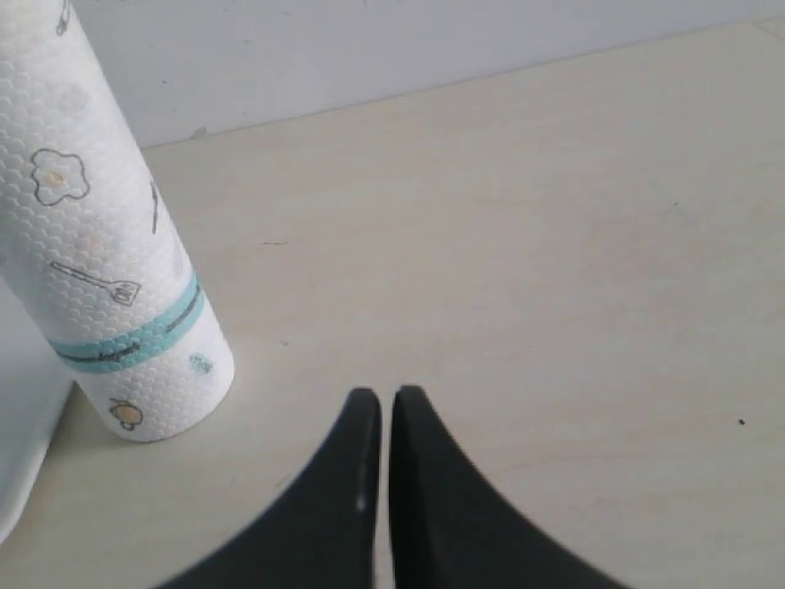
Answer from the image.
How much left-right adjustment before the fingers are lined up with the white tray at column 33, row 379, in cm? Roughly is fine. Answer in a sentence. -> The TCP must translate sideways to align with the white tray, by 23cm left.
How far should I advance the hand so its fingertips are level with the white tray, in cm? Roughly is fine. Answer in a sentence. -> Depth-wise, along the approach, the white tray lies in front of the fingers by 24cm.
